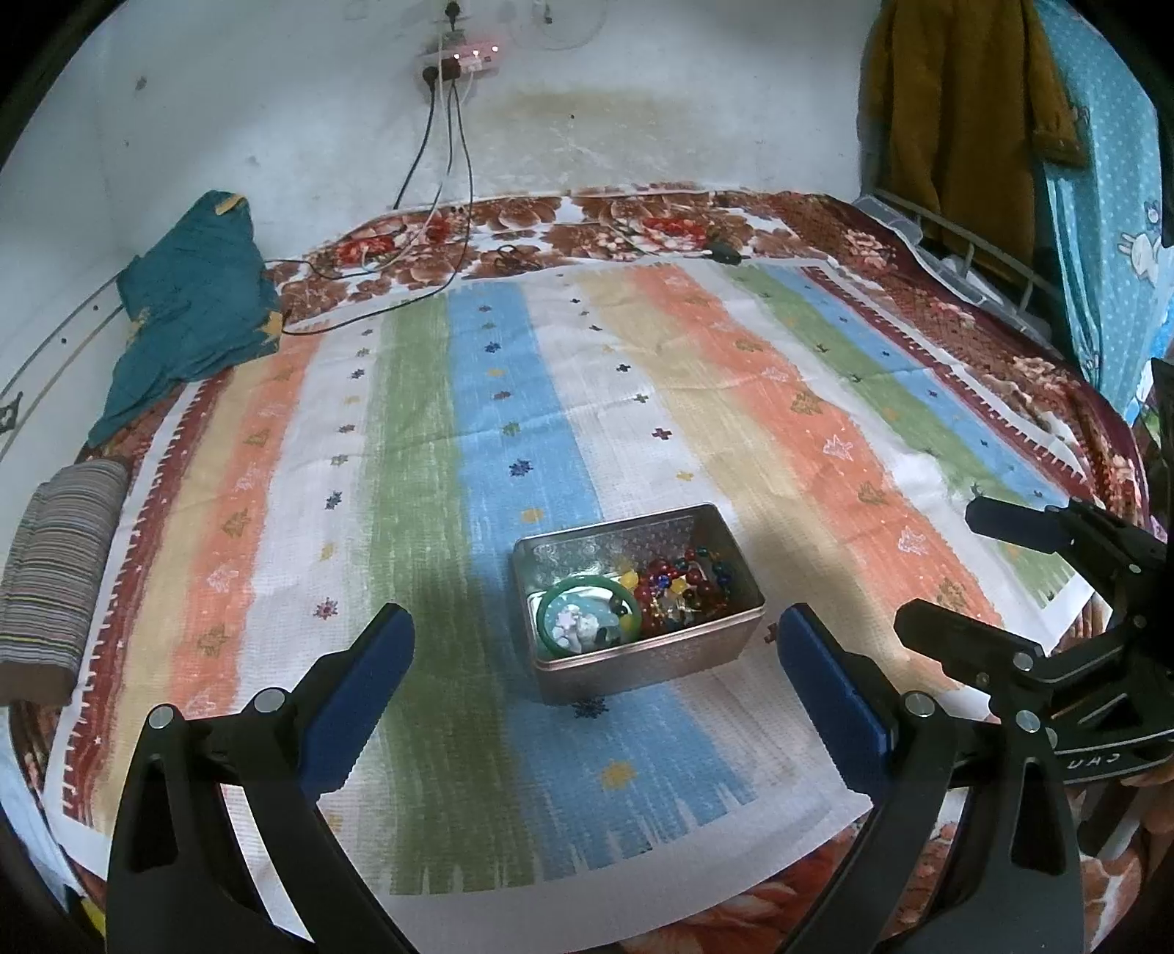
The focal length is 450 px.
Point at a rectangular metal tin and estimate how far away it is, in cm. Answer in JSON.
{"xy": [661, 665], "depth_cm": 25.4}
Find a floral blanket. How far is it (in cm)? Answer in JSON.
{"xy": [661, 228], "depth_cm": 85.2}
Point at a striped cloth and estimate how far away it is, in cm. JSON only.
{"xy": [514, 412], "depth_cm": 47.2}
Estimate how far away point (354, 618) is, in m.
0.298
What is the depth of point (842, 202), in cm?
95.2
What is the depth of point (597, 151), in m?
0.847
